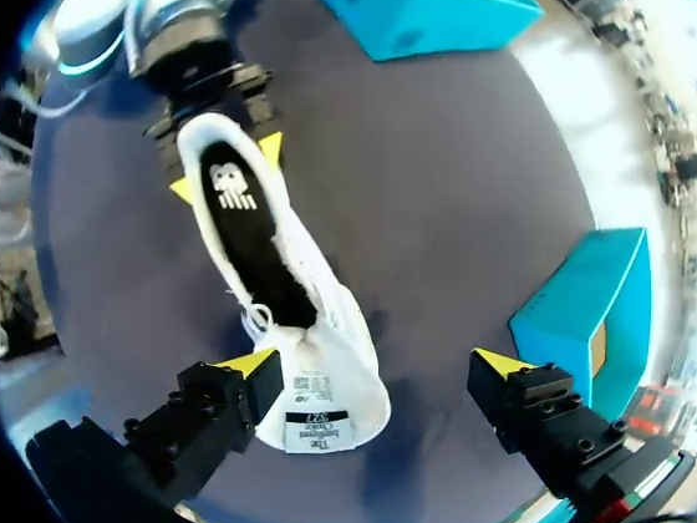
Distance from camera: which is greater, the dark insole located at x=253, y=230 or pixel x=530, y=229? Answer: Pixel x=530, y=229.
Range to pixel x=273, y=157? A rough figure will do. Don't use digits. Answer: Twenty-two centimetres.
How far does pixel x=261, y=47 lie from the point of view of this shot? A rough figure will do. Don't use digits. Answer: Twenty-six centimetres.
